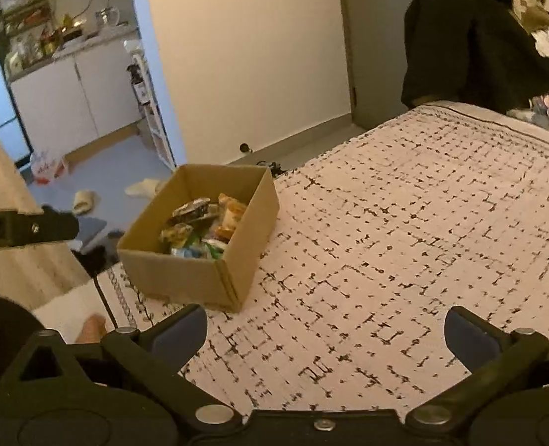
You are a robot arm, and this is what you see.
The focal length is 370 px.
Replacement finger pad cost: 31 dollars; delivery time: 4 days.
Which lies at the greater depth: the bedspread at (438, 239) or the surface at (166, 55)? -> The surface at (166, 55), by depth.
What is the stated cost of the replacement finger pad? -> 31 dollars
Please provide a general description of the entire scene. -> The view shows a domestic interior with a broad, pale pinkish surface covered in small dark marks, on which an open container of packaged items rests. Dark gripper parts appear along the lower edge, and dark fabric lies at the upper right. In the background, a doorway leads to an area with white cabinets and a cluttered counter.
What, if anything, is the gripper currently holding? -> The gripper is not holding anything.
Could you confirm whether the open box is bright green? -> No, it is brown.
